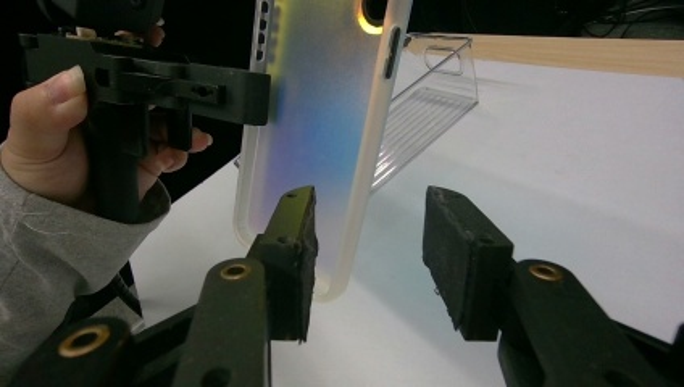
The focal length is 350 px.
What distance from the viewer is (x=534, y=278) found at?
0.066 metres

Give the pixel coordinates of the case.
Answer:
(323,121)

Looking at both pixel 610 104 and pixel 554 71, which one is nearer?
pixel 610 104

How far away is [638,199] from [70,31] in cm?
37.1

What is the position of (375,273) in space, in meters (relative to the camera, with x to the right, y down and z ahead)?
(0.027, 0.065, 0.285)

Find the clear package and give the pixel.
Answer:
[428, 104]

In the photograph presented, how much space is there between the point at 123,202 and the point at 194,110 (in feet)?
0.327

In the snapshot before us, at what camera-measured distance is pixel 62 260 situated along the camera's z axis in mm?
231

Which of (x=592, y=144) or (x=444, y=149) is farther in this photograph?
(x=444, y=149)

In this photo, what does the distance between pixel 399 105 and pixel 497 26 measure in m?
1.338

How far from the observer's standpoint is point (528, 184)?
28.8cm

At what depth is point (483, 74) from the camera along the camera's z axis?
0.430 meters

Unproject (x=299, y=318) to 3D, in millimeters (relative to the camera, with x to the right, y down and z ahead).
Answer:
(-9, 26, 72)

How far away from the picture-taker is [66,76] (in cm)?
16.1

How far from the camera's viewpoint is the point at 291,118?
0.165 m

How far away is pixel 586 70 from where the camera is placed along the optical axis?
0.361 m

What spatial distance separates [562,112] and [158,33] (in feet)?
1.140

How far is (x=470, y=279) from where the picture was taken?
0.072 m

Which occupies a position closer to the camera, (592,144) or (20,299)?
(20,299)
